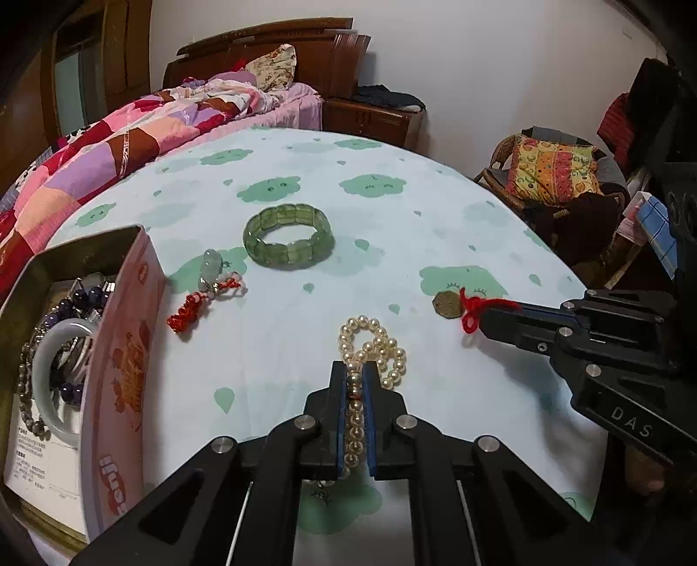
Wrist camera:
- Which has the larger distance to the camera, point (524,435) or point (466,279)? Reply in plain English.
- The farther one is point (466,279).
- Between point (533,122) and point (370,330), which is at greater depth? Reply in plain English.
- point (533,122)
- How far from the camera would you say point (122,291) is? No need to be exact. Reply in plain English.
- I'd estimate 102 millimeters.
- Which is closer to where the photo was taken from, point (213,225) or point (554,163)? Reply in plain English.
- Point (213,225) is closer to the camera.
